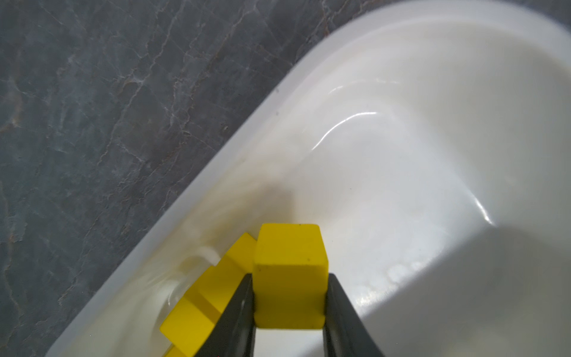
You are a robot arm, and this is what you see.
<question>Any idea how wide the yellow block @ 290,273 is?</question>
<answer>About 3.0 centimetres.</answer>
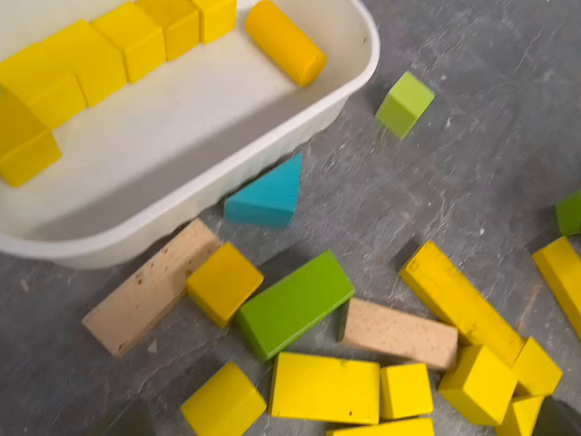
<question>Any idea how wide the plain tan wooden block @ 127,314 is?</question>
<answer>About 2.7 centimetres.</answer>
